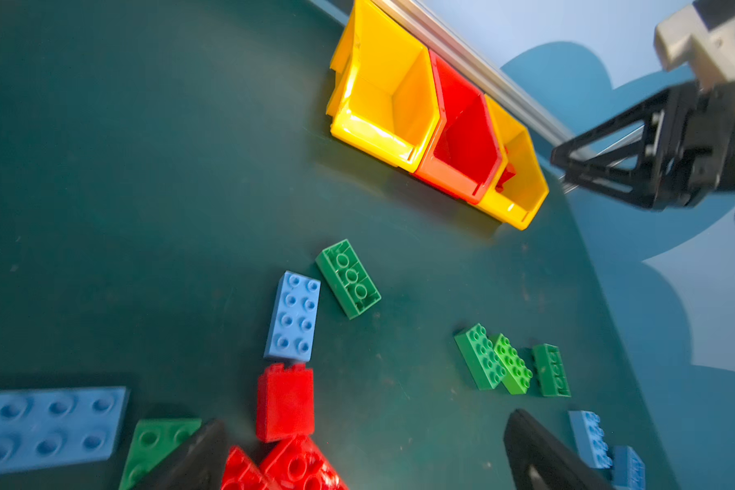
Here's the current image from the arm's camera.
- In the wrist camera image, does the light blue brick near (61, 419) need to be moved right or left to be at the yellow container near (382, 106)?
a) right
b) left
- a
- Does moving the yellow container near (382, 106) to where the light blue brick near (61, 419) is mean moving it farther from the camera or closer to the camera?
a) farther
b) closer
- b
- Is the green brick near (344, 272) horizontally offset to the right of the gripper?
a) Yes
b) No
- b
- To get to the light blue brick near (61, 419), does the green brick near (344, 272) need to travel up or down in the frame?
a) down
b) up
- a
- To put the green brick near (344, 272) at the yellow container near (382, 106), which way in the frame must it move? Choose up or down.
a) down
b) up
- b
